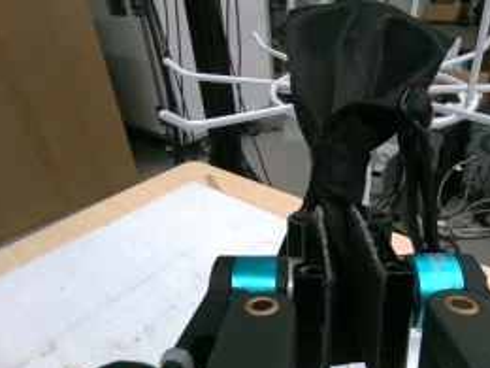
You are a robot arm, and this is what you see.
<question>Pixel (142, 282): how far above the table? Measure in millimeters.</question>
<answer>Around 0 mm</answer>
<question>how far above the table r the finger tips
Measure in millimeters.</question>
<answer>Around 195 mm</answer>
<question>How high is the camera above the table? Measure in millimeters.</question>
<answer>Around 265 mm</answer>
